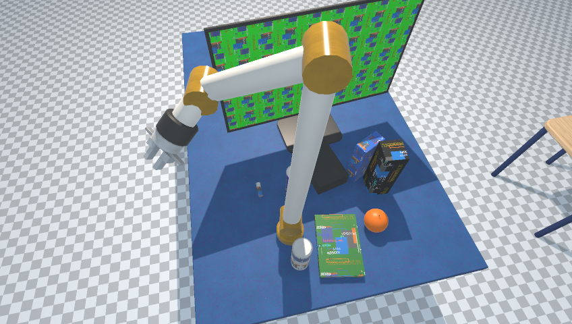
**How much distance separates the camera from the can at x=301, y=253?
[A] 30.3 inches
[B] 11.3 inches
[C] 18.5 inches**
[A]

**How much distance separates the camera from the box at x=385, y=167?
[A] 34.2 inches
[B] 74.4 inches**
[A]

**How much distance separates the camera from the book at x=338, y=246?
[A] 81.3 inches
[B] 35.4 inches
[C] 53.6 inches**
[B]

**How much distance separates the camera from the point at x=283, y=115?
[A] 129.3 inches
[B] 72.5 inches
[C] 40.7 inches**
[C]

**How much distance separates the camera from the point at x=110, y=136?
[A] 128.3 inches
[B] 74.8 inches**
[B]

